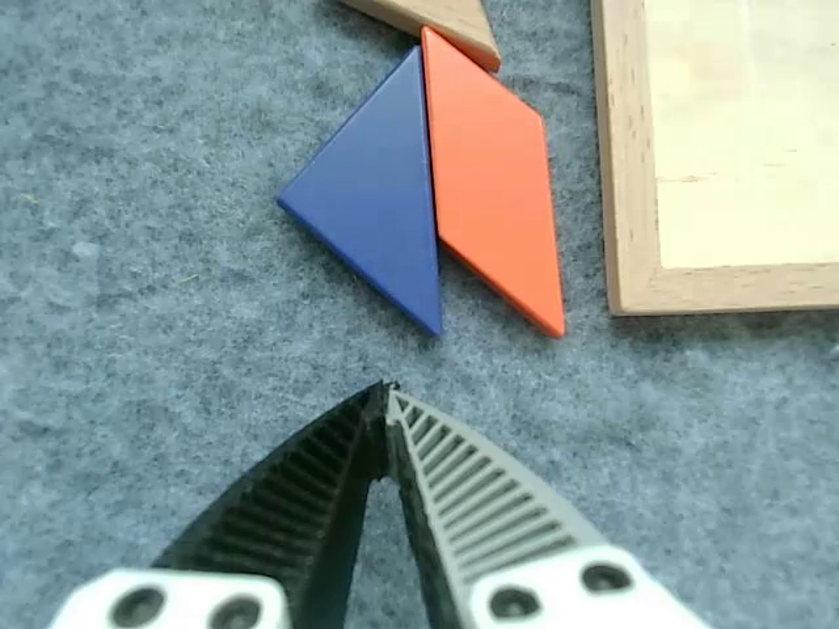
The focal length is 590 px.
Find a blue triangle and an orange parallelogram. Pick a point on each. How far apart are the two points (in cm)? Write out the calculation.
Blue triangle: pixel (362, 195), depth ≈ 12.7 cm
Orange parallelogram: pixel (490, 169), depth ≈ 12.8 cm
Difference across the image ≈ 2.8 cm
Depth difference = 12.8 - 12.7 = 0.1 cm
Straight-line distance = sqrt(difference across the image^2 + depth difference^2) = sqrt(2.8^2 + 0.1^2) = 2.8 cm
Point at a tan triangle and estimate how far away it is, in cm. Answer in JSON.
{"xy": [459, 20], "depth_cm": 13.2}
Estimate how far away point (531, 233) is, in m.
0.13
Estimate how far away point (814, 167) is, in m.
0.13
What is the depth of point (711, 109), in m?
0.13
